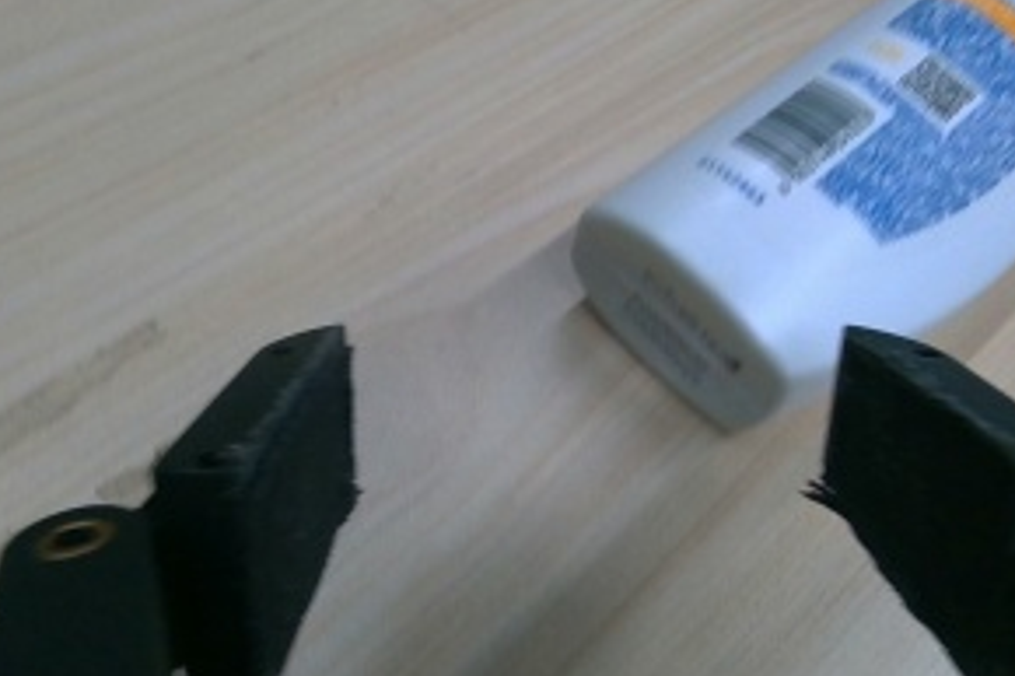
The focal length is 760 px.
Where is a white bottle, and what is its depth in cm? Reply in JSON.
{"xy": [852, 201], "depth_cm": 13.3}
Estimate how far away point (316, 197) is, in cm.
17.2
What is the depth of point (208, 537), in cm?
6.7
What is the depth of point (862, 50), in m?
0.150
